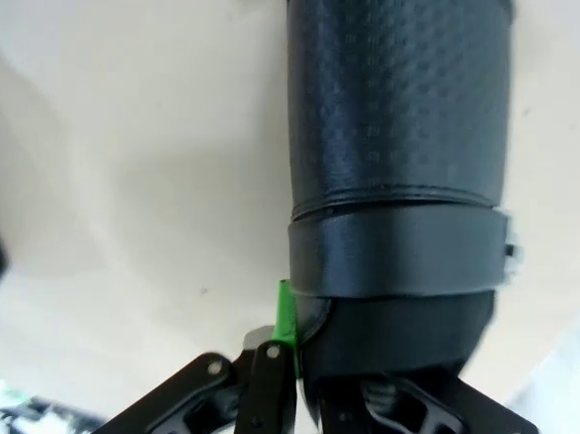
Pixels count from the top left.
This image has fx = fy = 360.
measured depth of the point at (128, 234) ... 20.1 cm
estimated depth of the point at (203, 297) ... 22.8 cm
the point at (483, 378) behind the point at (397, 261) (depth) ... 20.0 cm
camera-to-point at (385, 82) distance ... 7.9 cm
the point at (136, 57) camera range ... 14.0 cm
